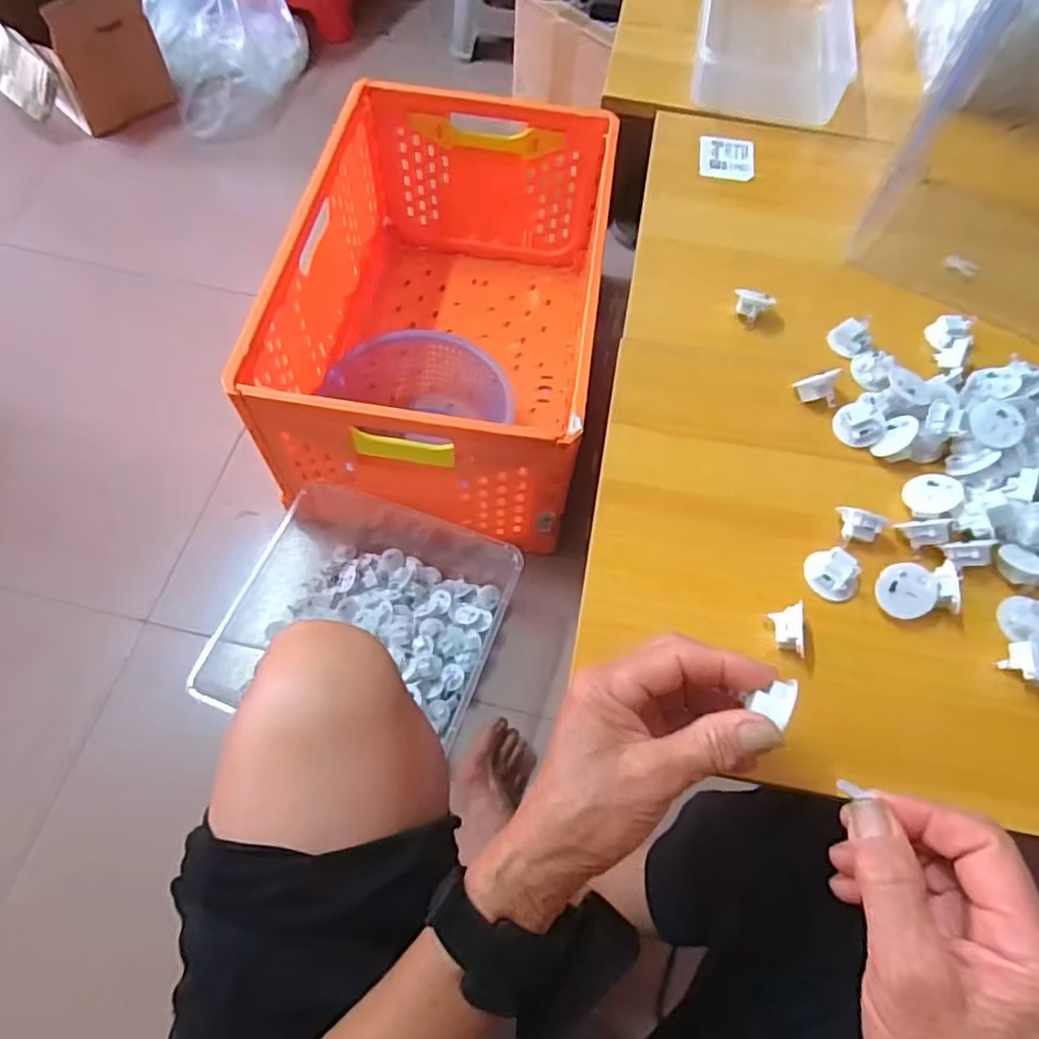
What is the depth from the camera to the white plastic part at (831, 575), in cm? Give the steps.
Edges: (803, 574), (860, 574)
Real span across the view ≈ 3.5 cm
Span in the image = 860 - 803 = 57 px
Focal length ≈ 650 px
Depth = focal length · real span / span in the image = 650 · 3.5 / 57 = 39.9 cm
